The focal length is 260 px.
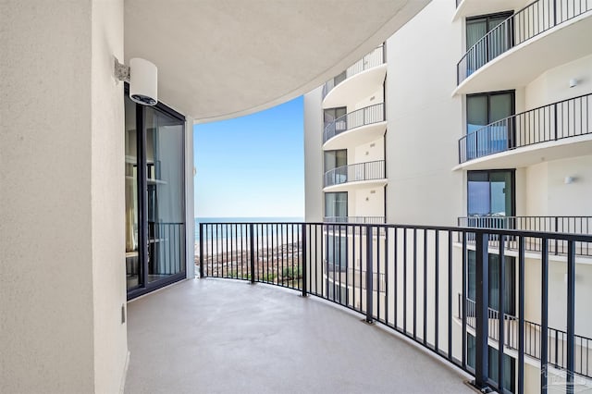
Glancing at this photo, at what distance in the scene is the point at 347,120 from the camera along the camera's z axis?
10.6 meters

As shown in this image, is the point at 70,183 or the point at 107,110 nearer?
the point at 70,183

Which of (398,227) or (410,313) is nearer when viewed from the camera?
(398,227)

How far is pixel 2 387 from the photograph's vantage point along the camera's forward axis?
2.69ft

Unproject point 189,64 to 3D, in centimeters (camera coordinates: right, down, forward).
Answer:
(-114, -142, 283)

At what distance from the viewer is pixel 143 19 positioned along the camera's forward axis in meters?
2.15

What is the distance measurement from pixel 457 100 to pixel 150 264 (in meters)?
7.66

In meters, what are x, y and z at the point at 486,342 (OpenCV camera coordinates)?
(1.04, 0.80, 1.45)

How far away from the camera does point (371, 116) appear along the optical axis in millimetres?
9688

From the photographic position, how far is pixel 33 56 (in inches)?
34.1

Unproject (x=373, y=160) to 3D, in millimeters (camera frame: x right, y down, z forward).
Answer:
(2893, -1369, 9922)

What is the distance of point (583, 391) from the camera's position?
41.1 inches

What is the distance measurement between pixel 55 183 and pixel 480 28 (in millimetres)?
8882

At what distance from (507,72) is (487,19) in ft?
5.56

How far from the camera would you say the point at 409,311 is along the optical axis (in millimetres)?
7062

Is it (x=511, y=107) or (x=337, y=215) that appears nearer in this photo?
(x=511, y=107)

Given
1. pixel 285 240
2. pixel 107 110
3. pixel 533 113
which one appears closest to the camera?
pixel 107 110

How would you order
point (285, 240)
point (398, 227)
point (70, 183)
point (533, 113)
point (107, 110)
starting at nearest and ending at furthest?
point (70, 183) < point (107, 110) < point (398, 227) < point (285, 240) < point (533, 113)

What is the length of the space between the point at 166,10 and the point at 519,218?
25.5ft

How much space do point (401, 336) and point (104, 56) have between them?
2528 mm

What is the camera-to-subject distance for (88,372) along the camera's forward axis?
932 millimetres

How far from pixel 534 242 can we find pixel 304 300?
6143mm

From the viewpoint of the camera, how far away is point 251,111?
4.14 m
